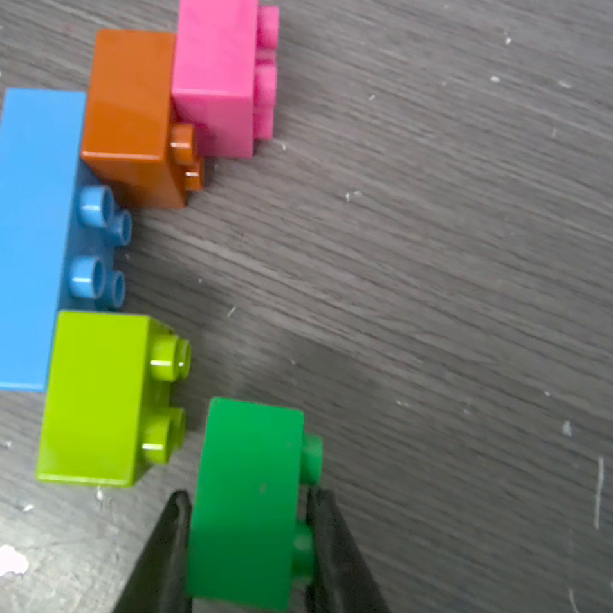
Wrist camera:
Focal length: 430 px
How wide is the green brick near (248, 457) from the gripper's point of view? Answer in a sentence.
Answer: It measures about 1.8 centimeters.
From the camera, how far is the long blue brick near (23, 237)? Answer in a sentence.
Answer: The camera is 8.9 centimeters from the long blue brick near (23, 237).
How far is the green brick near (248, 457) from where the picture was taken? Tell me briefly.
Answer: 7.9 centimeters from the camera.
Could you work out the distance between the long blue brick near (23, 237) and the green brick near (248, 457)? Tell me briefly.
Answer: ~6.1 centimeters
